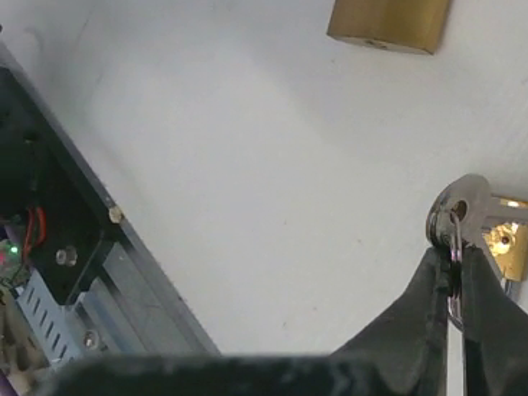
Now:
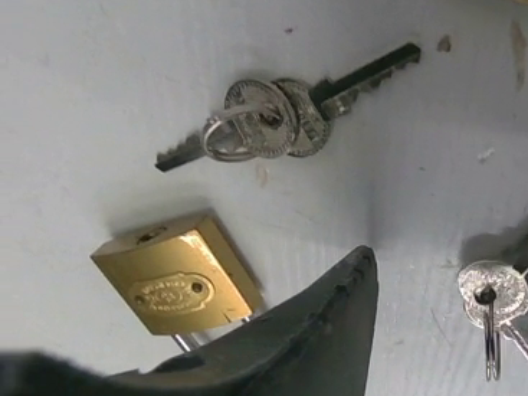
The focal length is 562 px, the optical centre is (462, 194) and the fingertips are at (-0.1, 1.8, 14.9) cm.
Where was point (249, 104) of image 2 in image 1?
out of view
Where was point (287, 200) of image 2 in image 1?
out of view
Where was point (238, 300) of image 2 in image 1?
[519, 266]
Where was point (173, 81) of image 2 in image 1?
out of view
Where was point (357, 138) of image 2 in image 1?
out of view
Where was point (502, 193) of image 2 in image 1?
out of view
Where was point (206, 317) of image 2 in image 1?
[497, 262]
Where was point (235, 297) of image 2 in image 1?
[518, 262]
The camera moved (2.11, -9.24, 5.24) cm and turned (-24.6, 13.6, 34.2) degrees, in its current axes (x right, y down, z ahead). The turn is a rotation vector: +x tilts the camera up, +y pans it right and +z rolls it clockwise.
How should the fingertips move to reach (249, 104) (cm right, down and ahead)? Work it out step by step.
Same point in image 1: out of view, so can't triangulate
Estimated depth ≈ 13.2 cm
Right of the camera = (x - centre x) × depth / focal length = (249 - 462) × 13.2 / 562 = -5.0 cm
Down from the camera = (y - centre y) × depth / focal length = (104 - 194) × 13.2 / 562 = -2.1 cm
Offset = (right, down, depth) - fingertips = (-5.0, -2.1, 13.2) - (-0.1, 1.8, 14.9) = (-4.9, -3.9, -1.7) cm
Would the fingertips close on that exact spot? no
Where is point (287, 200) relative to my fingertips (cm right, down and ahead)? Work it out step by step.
Same point in image 1: out of view, so can't triangulate
Estimated depth ≈ 14.9 cm
Right of the camera = (x - centre x) × depth / focal length = (287 - 462) × 14.9 / 562 = -4.6 cm
Down from the camera = (y - centre y) × depth / focal length = (200 - 194) × 14.9 / 562 = 0.2 cm
Offset = (right, down, depth) - fingertips = (-4.6, 0.2, 14.9) - (-0.1, 1.8, 14.9) = (-4.5, -1.6, 0.0) cm
Would the fingertips close on that exact spot? maybe
